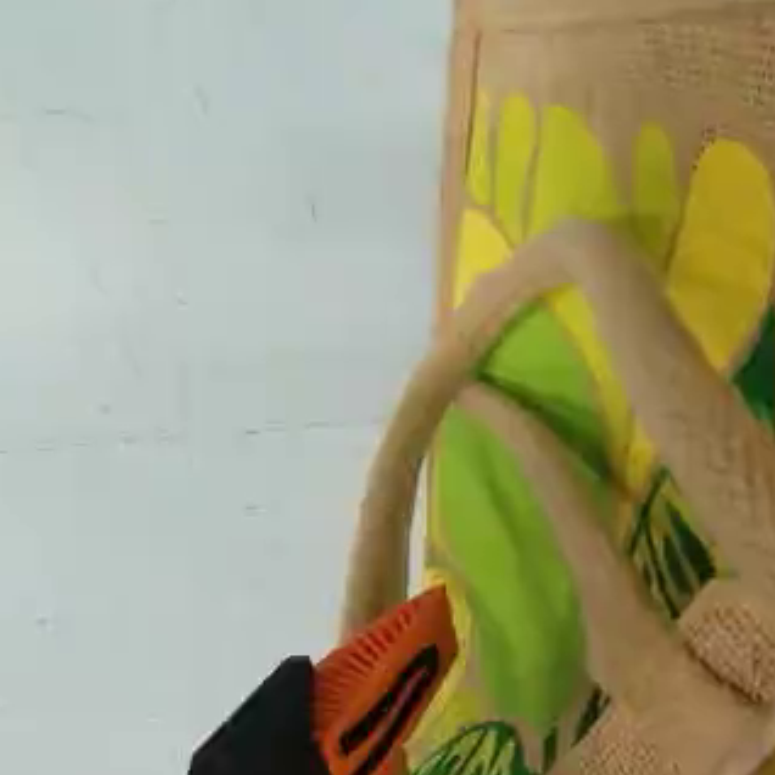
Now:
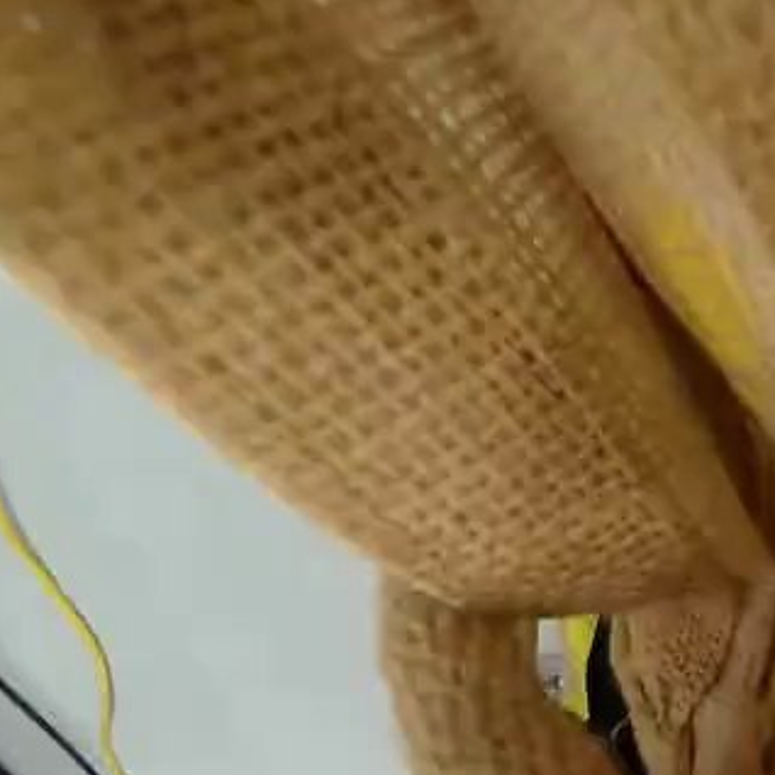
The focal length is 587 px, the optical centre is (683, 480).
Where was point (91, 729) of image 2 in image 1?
out of view
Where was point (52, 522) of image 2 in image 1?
out of view
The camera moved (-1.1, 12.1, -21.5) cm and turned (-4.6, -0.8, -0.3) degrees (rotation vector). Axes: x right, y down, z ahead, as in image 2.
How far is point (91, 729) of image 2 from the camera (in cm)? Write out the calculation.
In image 1: out of view, so can't triangulate
Estimated depth ≈ 95.7 cm
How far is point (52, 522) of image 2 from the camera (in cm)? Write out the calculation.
In image 1: out of view, so can't triangulate
Estimated depth ≈ 73.9 cm
